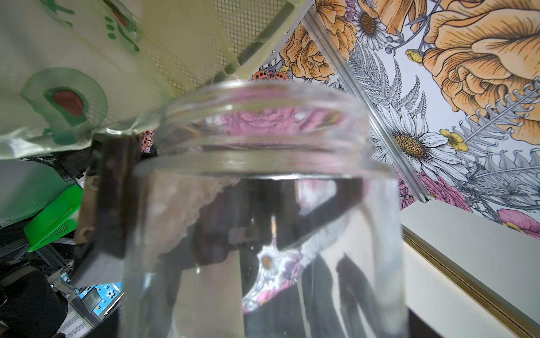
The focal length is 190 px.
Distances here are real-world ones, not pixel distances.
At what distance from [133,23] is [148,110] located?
0.067m

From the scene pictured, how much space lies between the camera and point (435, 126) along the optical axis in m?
0.519

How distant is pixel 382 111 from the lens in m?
0.694

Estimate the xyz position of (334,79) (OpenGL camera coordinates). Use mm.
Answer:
(274, 308, -736)

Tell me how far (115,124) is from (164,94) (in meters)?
0.043

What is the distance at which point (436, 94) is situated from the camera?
45.0 cm

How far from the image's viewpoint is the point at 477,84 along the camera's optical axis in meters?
0.359

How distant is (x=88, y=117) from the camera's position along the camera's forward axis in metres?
0.105

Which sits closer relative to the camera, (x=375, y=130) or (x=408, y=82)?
(x=408, y=82)

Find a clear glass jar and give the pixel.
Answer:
(263, 164)

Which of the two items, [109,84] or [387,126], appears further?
[387,126]

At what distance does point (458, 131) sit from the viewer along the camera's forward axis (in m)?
0.466

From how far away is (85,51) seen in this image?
10.6 cm

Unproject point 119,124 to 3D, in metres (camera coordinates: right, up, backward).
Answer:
(-0.092, 0.023, -0.120)

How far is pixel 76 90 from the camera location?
100mm

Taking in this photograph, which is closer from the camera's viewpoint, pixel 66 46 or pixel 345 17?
pixel 66 46

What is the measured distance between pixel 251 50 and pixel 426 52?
441 mm

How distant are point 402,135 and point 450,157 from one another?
16.5cm
